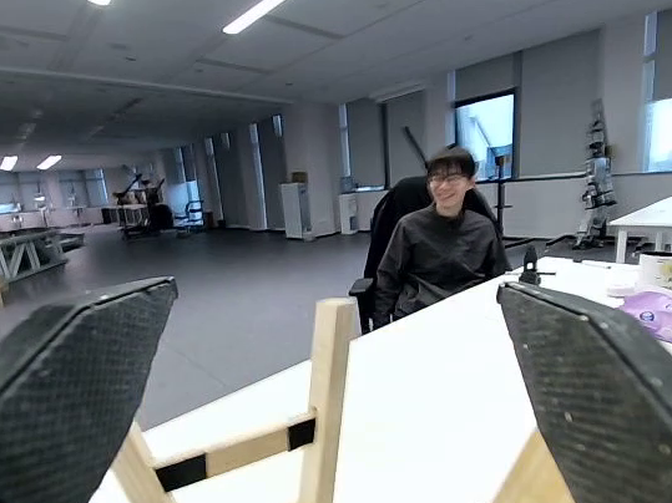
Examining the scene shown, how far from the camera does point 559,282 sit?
3.199ft

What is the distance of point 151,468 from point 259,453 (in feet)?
0.209

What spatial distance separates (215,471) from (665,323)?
2.605 feet

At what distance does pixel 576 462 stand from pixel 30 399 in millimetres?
94

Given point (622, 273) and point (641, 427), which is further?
point (622, 273)

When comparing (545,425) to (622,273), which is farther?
(622,273)

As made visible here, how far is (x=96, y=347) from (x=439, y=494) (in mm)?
399

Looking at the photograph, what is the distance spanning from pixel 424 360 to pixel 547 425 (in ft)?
1.945

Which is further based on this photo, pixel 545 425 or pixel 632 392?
pixel 545 425

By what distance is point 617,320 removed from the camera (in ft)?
0.200

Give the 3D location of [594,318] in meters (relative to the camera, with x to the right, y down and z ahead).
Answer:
(0.043, 0.011, 0.062)

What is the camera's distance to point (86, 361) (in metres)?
0.068

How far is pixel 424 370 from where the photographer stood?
0.603 metres

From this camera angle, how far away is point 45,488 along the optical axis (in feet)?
0.208

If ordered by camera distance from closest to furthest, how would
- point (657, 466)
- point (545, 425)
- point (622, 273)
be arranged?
point (657, 466), point (545, 425), point (622, 273)

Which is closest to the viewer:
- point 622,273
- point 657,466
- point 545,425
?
point 657,466

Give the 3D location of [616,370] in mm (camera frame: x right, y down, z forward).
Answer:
(44, 19, 58)

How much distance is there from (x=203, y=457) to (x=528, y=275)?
0.878m

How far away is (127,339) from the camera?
0.079 m

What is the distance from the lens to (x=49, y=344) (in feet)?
0.209

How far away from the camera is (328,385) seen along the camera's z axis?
255 mm

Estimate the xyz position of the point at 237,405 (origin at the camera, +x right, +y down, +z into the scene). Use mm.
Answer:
(-143, 224, 541)

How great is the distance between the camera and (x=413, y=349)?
2.235ft
